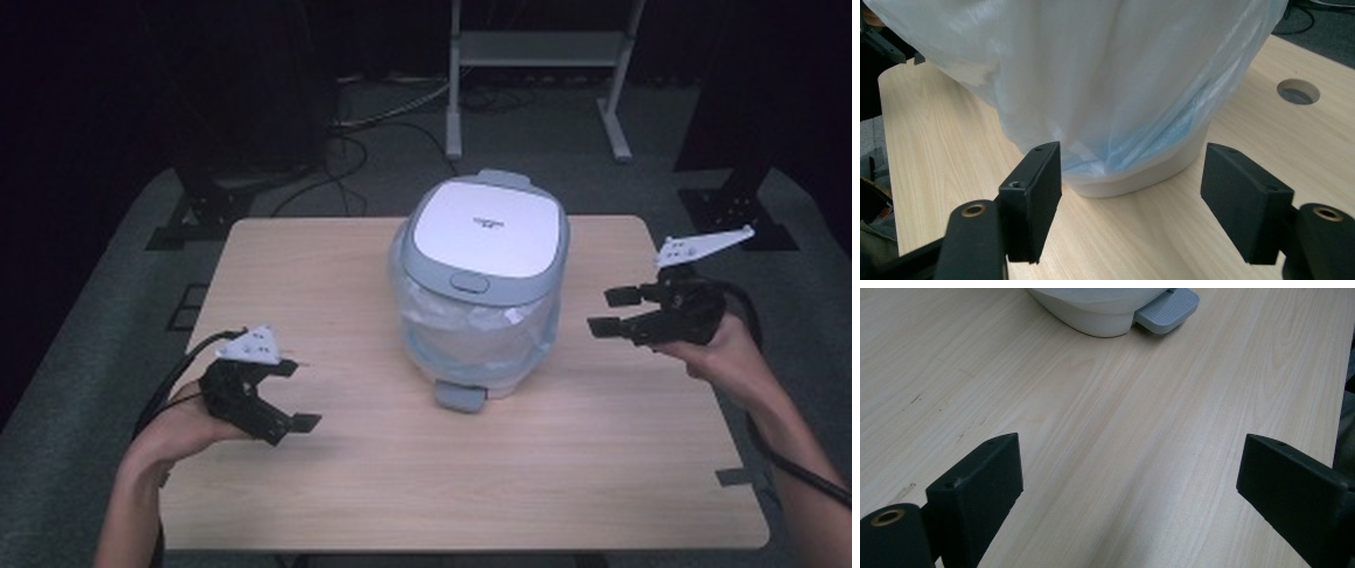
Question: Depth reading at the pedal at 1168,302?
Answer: 252 mm

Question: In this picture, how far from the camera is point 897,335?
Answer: 249 mm

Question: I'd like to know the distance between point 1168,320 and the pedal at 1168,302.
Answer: 24 mm

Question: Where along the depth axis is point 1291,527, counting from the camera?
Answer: 62 mm

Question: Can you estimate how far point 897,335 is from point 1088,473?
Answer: 237 mm

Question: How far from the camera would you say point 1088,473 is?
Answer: 202 mm

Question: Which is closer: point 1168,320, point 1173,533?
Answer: point 1173,533

